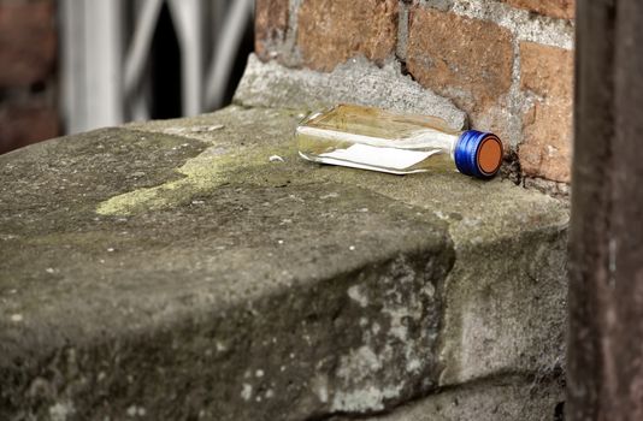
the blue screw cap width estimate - 0.1 feet
